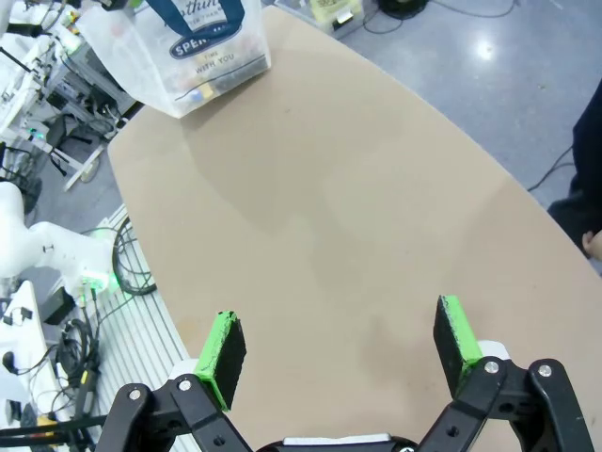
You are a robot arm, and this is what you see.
[request] What's the difference between how far the shopping bag @ (189, 42) is and how far point (397, 303) is from the camera, in centimetres? Roughly is fine. Reply in plain English.
[reply] Taking point (397, 303) as the reference, the shopping bag @ (189, 42) is farther away by 8 cm.
[request] What's the difference between how far point (61, 344) is and how far point (232, 43) is from the camera, in centimetres? Roughly is fine. Reply in plain English.
[reply] Taking point (232, 43) as the reference, point (61, 344) is farther away by 26 cm.
[request] What's the difference between how far point (39, 183) is and how far point (403, 202) is from the camera, in centimetres? Roughly is fine. Reply in plain English.
[reply] Taking point (403, 202) as the reference, point (39, 183) is farther away by 214 cm.
[request] What's the difference between how far point (526, 99) is and how far point (138, 119) is from the camera, in centimetres? Roughly is fine. Reply in plain English.
[reply] Taking point (138, 119) as the reference, point (526, 99) is farther away by 58 cm.
[request] In three-dimensional space, how far apart are point (232, 43) and the shopping bag @ (189, 42), in centimetres? Roughly is fine. Reply in plain English.
[reply] The segment joining point (232, 43) and the shopping bag @ (189, 42) has a length of 9 cm.
